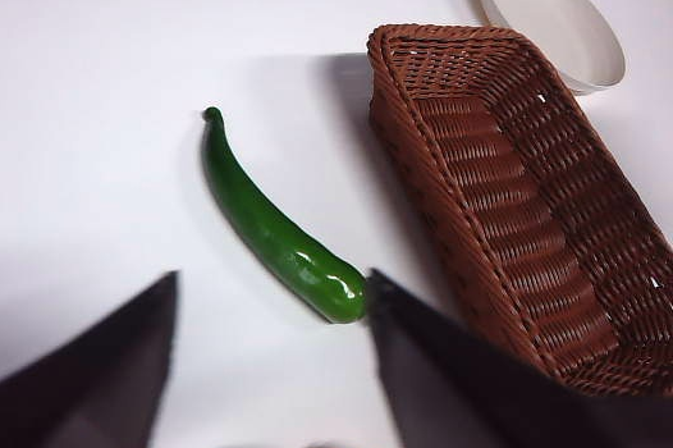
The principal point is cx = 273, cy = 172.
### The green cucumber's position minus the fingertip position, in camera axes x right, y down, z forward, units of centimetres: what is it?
(-0.1, 0.3, 19.5)

